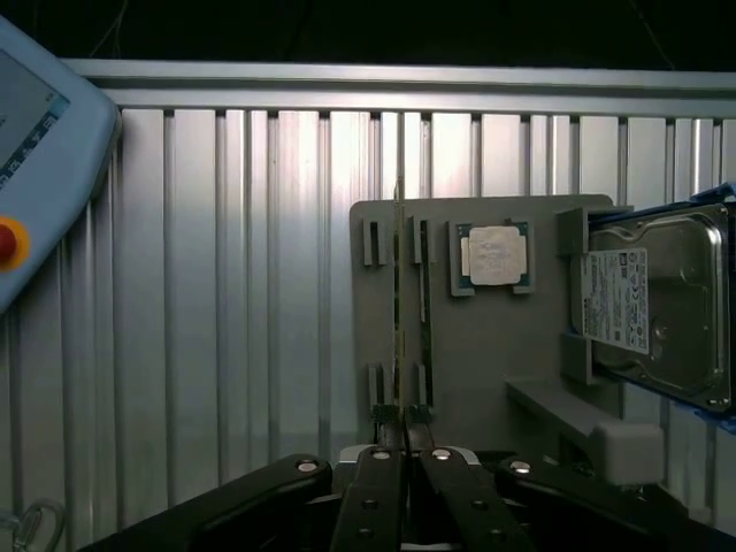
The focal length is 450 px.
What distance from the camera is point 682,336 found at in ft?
0.760

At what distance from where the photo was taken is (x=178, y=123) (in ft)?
1.137

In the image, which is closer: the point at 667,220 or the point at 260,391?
the point at 667,220

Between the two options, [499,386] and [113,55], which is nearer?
[499,386]

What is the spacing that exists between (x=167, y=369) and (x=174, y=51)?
3.569 feet

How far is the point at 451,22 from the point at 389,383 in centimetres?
113.5

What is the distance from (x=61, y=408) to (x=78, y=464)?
4.5 centimetres

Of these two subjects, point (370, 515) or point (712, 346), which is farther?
point (712, 346)

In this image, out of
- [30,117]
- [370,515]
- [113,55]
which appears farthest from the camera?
[113,55]

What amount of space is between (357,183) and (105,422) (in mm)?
270

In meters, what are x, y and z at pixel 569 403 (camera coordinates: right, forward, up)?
(0.131, 0.289, -0.078)

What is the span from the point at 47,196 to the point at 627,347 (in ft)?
1.296

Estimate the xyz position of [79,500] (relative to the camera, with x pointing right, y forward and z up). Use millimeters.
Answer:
(-224, 349, -171)

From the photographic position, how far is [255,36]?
113.7 centimetres

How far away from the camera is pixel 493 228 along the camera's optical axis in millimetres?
336

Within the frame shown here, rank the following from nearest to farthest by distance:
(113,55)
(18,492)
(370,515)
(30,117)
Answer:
1. (370,515)
2. (30,117)
3. (18,492)
4. (113,55)

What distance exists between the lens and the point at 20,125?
31.3 cm

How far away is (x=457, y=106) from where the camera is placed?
35.5 cm

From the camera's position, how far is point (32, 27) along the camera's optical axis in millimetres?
1156

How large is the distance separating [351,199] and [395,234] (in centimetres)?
4.4

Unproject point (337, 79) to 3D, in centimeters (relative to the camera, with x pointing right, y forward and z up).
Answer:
(-2.3, 35.0, 15.6)

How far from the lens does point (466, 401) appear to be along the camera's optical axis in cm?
35.0

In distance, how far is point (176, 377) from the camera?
34.9cm
